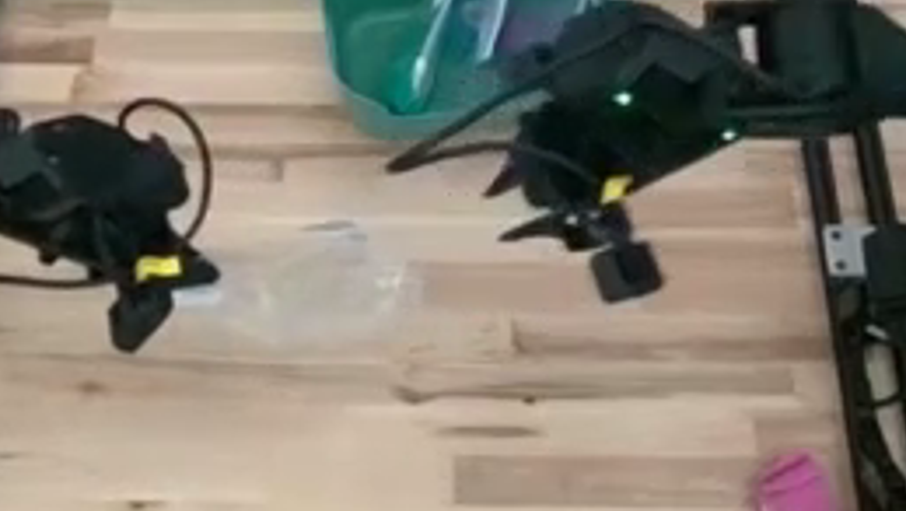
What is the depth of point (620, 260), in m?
0.705
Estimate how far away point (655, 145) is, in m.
0.683
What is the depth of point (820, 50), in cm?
61.3
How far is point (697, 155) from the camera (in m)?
0.683
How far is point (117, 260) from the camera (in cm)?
82.4
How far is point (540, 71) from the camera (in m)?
0.741
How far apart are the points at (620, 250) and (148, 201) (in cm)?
33.3
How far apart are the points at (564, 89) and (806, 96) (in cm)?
18.2
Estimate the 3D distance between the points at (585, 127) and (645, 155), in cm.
4.0
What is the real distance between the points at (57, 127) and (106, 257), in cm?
13.5
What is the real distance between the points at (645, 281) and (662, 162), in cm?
7.9
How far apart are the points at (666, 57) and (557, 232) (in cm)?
16.1
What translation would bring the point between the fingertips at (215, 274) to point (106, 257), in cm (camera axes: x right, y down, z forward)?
-6.7, -2.2, -8.5
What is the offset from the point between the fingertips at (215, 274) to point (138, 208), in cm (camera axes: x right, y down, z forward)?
-4.0, -5.9, -10.2
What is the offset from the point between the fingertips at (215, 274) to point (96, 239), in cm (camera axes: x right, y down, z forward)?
-7.2, -3.6, -9.6
